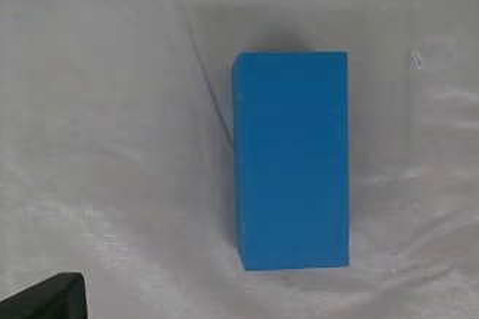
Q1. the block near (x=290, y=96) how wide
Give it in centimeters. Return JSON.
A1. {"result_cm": 4.1}

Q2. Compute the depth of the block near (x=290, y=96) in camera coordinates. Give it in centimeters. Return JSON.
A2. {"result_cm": 20.8}

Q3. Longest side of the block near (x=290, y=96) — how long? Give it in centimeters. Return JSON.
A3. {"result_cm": 7.8}

